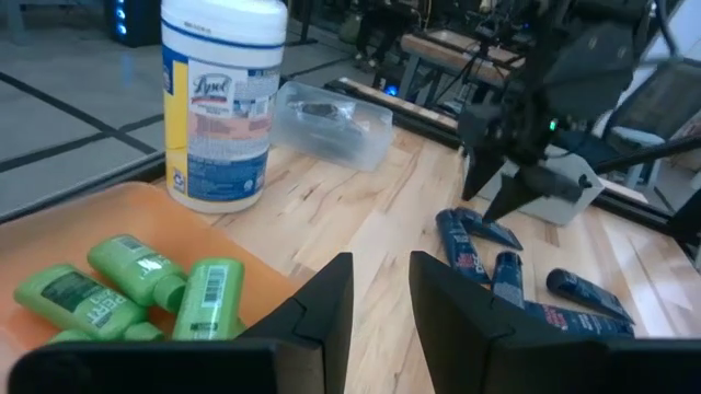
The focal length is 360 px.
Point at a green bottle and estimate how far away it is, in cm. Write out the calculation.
Location: (149, 278)
Edges: (125, 293), (153, 250)
Size in the image = sqrt((153 - 125)^2 + (293 - 250)^2) = 51 px
Physical size: about 3.7 cm
Depth = focal length * physical size / size in the image = 360 * 3.7 / 51 = 26.1 cm
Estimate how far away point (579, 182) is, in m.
0.602
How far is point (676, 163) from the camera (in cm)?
387.2
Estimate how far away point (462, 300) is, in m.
0.073
